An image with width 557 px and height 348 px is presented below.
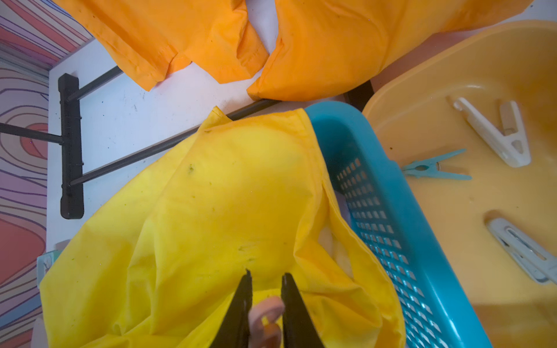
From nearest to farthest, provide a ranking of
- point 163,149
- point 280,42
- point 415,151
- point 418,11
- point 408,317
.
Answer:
point 418,11, point 408,317, point 415,151, point 280,42, point 163,149

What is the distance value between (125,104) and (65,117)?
0.160m

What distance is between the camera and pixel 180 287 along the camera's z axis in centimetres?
14.0

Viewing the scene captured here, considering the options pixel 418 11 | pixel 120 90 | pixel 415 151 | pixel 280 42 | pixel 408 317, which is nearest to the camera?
pixel 418 11

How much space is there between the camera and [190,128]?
331 millimetres

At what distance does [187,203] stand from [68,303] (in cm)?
17.2

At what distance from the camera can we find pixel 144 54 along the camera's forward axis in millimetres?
316

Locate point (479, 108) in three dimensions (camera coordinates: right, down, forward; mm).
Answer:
(219, -64, 202)

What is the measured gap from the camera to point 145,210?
205 millimetres

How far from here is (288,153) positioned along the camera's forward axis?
0.142 meters

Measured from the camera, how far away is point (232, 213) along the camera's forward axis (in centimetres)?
14.4

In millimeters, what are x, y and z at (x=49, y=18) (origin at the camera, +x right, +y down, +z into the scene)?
(-500, -330, 442)

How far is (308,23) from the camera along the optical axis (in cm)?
20.0

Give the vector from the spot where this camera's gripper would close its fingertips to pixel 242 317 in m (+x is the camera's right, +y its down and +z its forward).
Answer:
(-0.010, -0.005, -0.028)

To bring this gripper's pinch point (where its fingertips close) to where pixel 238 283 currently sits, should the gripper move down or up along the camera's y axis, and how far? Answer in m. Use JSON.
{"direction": "down", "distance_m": 0.022}

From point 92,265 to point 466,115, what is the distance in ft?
1.372

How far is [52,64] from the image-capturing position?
0.543m

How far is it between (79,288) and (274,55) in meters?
0.322

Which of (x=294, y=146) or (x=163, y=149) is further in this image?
(x=163, y=149)

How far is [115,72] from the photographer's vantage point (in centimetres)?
41.1

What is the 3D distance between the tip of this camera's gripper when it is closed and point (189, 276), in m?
0.076

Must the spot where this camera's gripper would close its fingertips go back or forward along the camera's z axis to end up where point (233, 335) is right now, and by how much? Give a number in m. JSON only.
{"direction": "back", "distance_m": 0.037}

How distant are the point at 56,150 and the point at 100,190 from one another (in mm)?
200

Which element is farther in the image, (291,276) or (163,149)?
(163,149)

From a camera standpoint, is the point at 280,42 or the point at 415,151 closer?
the point at 415,151

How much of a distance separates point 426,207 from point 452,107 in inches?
4.13

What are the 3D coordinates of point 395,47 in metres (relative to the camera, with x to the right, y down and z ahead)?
(0.099, -0.092, 0.152)
